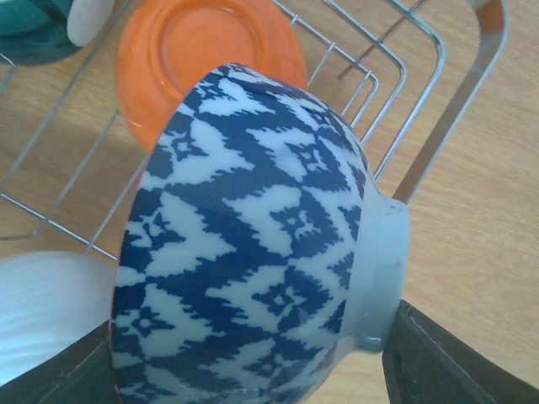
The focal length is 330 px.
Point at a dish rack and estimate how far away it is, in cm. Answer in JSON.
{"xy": [365, 113], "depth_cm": 24.9}
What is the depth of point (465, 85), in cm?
14.6
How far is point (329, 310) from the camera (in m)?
0.071
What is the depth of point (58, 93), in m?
0.218
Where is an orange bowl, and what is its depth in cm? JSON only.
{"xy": [174, 41], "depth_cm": 15.3}
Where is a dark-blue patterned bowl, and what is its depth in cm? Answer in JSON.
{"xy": [264, 254], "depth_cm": 6.4}
